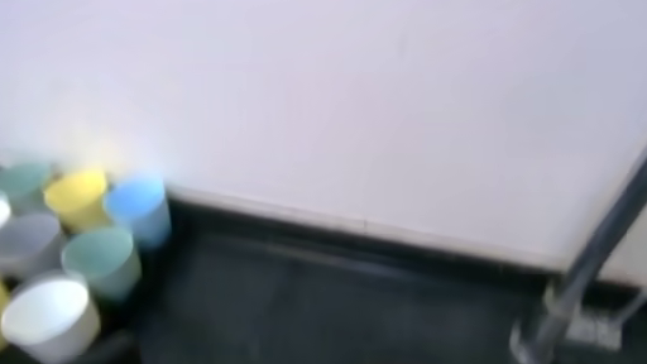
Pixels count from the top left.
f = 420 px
Looking at the white cup seen at 49,319, how wide is it? Use centimeters. Answer in JSON.
Answer: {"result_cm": 9.0}
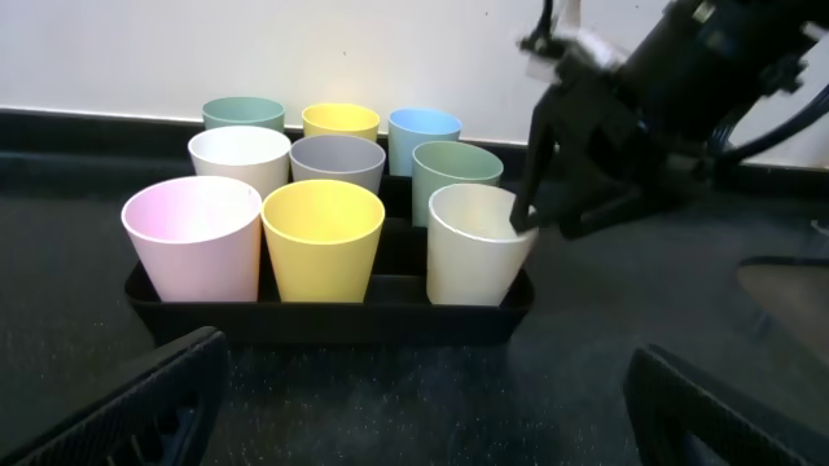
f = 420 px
Looking at the yellow cup seen at 324,214, how wide is it? Use centimeters. Answer in JSON.
Answer: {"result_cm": 6.2}
